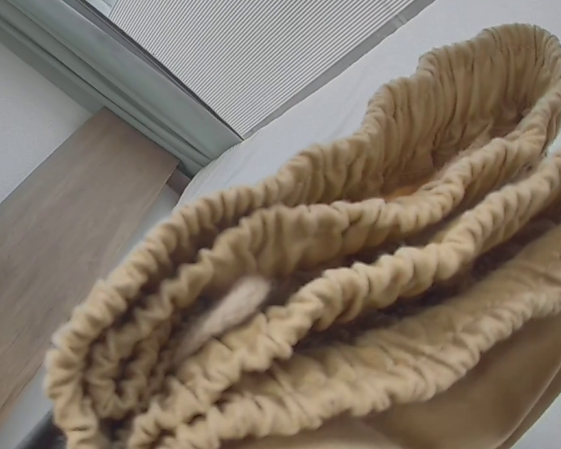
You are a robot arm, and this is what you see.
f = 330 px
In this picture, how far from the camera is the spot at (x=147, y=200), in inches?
approximately 44.5 inches
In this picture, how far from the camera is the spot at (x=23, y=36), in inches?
approximately 34.9 inches
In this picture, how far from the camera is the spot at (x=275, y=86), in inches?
approximately 43.7 inches
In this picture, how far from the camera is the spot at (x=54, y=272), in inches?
approximately 31.7 inches
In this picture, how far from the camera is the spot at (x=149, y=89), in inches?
approximately 41.3 inches
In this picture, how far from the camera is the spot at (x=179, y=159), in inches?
approximately 51.1 inches
